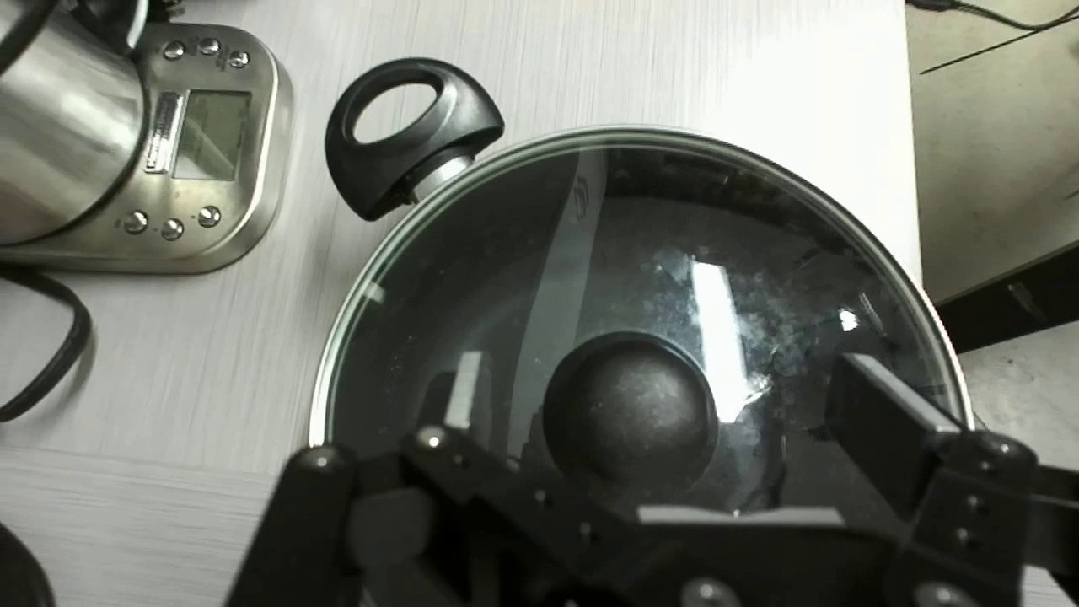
gripper aperture needed for the side handle?
(a) 0.168 m
(b) 0.080 m
(c) 0.353 m
(d) 0.744 m
Answer: b
What's the range from the camera to the steel kettle?
(a) 0.222 m
(b) 0.343 m
Answer: b
Which is closer to the camera if you compare the dark knob and the side handle?
(a) the side handle
(b) the dark knob
Answer: b
